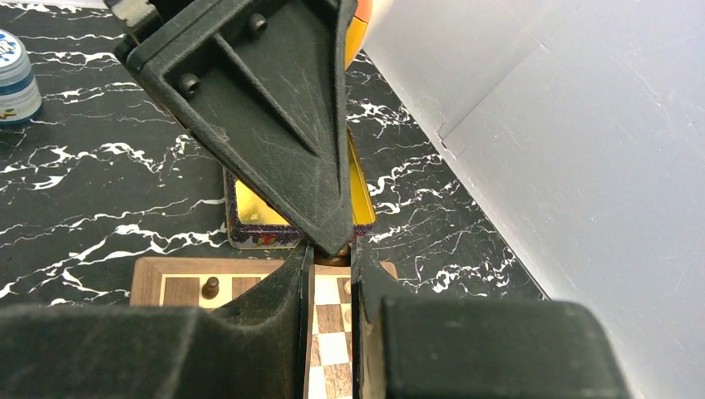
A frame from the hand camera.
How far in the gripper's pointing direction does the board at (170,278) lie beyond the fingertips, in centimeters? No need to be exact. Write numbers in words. Eight centimetres.
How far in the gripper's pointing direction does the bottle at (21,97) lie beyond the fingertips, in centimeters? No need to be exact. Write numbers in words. Twenty-three centimetres.
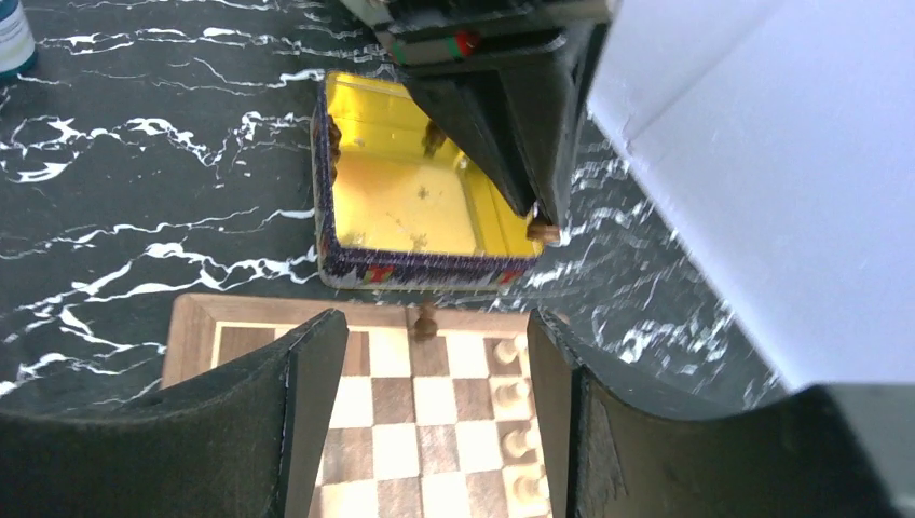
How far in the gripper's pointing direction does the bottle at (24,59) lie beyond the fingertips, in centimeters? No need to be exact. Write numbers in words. Twenty-three centimetres.
